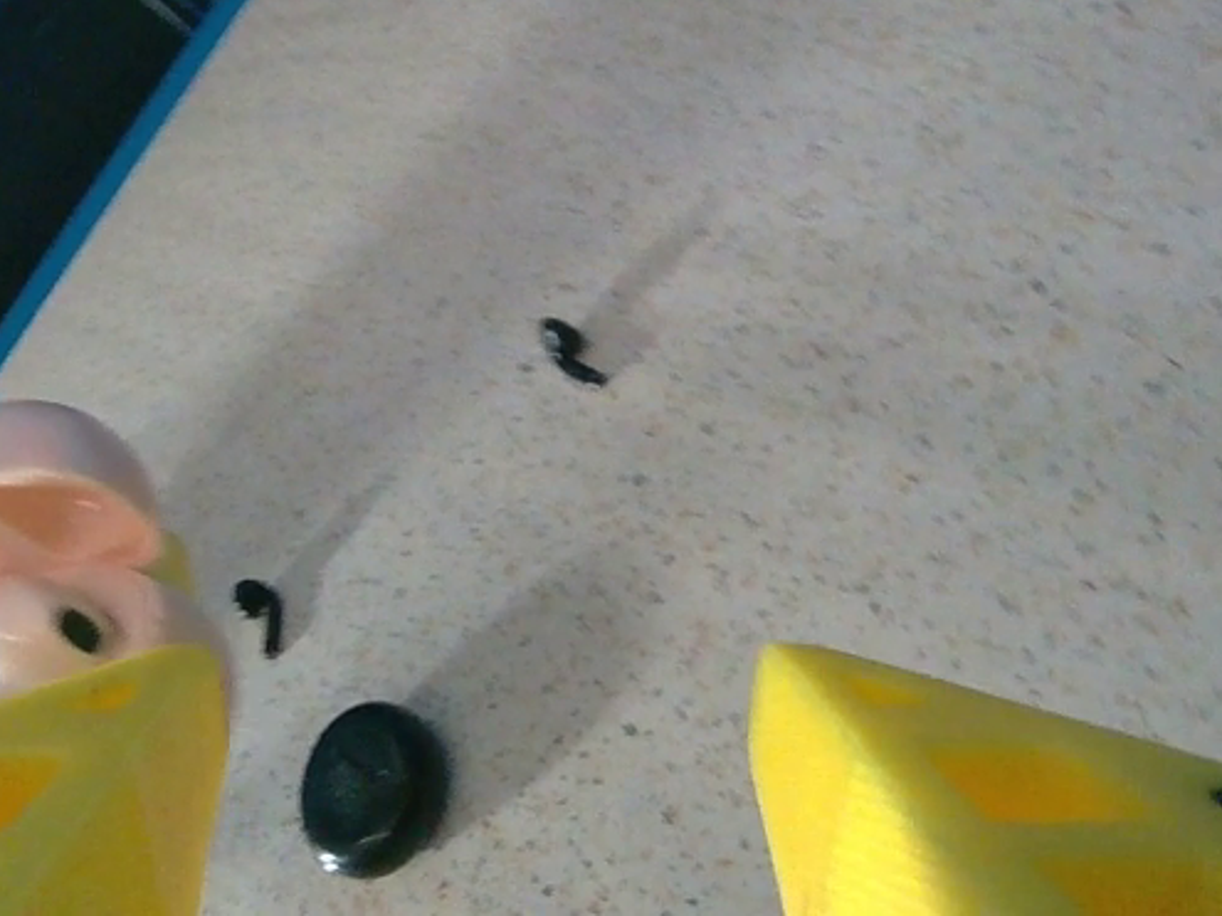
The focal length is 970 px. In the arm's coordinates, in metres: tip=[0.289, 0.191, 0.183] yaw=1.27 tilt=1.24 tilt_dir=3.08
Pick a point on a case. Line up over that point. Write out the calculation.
Case: at (1, 574)
Going straight down, the gripper lands: below the picture
Error right in the picture ≈ -0.057 m
Error up in the picture ≈ 0.020 m
Picture right, in the arm's axes = (cos(yaw), sin(yaw)) = (cos(1.27), sin(1.27)) = (0.296, 0.955)
Picture up, in the arm's axes = (-sin(yaw), cos(yaw)) = (-0.955, 0.296)
Move = error right · picture right + error up · picture up = -0.057 · (0.296, 0.955) + 0.020 · (-0.955, 0.296) = (-0.036, -0.049) m
New position = tip + move = (0.289, 0.191) + (-0.036, -0.049) = (0.253, 0.142) m
Length of the move = √((-0.036)² + (-0.049)²) = 0.061 m
Lined up already (within 0.02 m)? 0.061 ≥ 0.02, so no
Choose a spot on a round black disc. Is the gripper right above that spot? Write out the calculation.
Round black disc: at (374, 786)
Going straight down, the gripper lands: below the picture
Error right in the picture ≈ -0.146 m
Error up in the picture ≈ 0.048 m
Picture right, in the arm's axes = (cos(yaw), sin(yaw)) = (cos(1.27), sin(1.27)) = (0.296, 0.955)
Picture up, in the arm's axes = (-sin(yaw), cos(yaw)) = (-0.955, 0.296)
Move = error right · picture right + error up · picture up = -0.146 · (0.296, 0.955) + 0.048 · (-0.955, 0.296) = (-0.089, -0.125) m
New position = tip + move = (0.289, 0.191) + (-0.089, -0.125) = (0.200, 0.066) m
Length of the move = √((-0.089)² + (-0.125)²) = 0.153 m
Lined up (within 0.02 m)? 0.153 ≥ 0.02, so no
